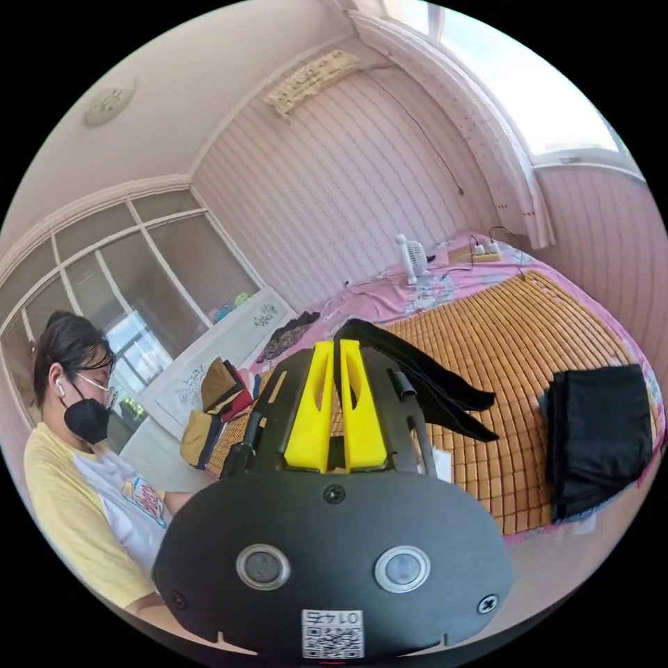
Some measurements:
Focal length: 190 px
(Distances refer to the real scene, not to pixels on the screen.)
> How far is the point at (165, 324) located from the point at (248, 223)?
1.4m
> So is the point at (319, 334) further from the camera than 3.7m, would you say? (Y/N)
N
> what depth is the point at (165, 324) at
1.3m
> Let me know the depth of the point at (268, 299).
2.2m
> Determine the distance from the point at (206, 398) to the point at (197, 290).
1.2m
